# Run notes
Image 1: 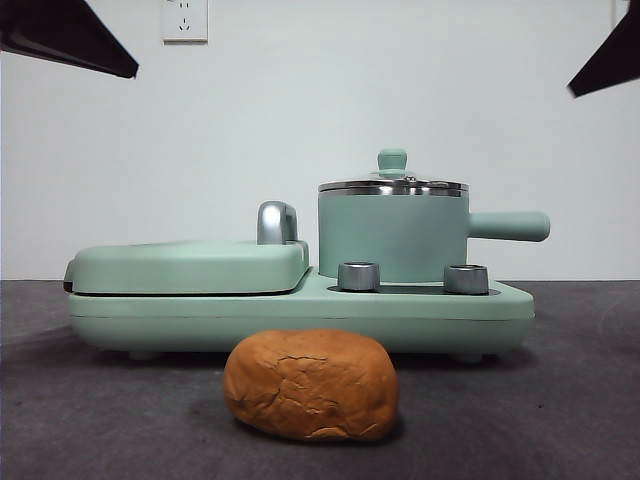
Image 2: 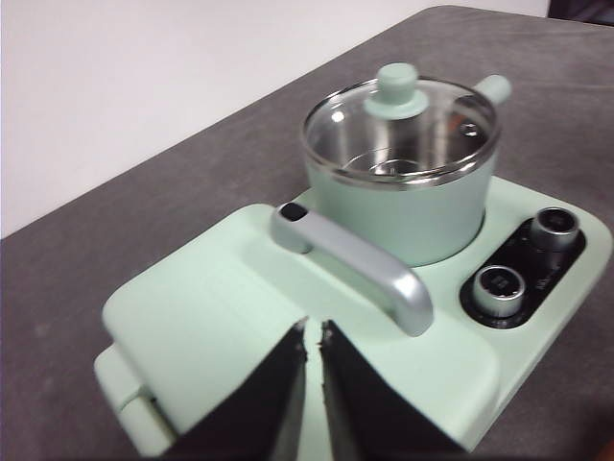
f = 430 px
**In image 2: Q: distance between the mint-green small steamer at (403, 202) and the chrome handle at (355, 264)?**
7 centimeters

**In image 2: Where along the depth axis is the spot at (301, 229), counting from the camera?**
31 centimeters

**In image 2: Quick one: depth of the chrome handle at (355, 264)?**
28 centimeters

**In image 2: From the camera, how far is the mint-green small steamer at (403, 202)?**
31 centimeters

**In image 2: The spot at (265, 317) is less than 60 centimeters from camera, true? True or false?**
True

